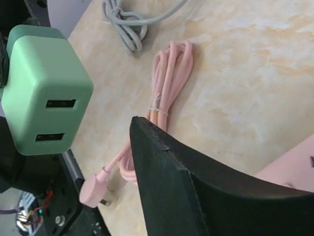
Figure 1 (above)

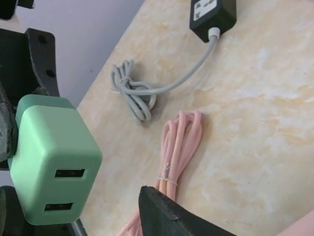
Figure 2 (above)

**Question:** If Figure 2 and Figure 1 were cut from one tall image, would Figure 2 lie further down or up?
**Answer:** up

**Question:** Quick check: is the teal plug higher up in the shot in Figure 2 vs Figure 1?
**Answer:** no

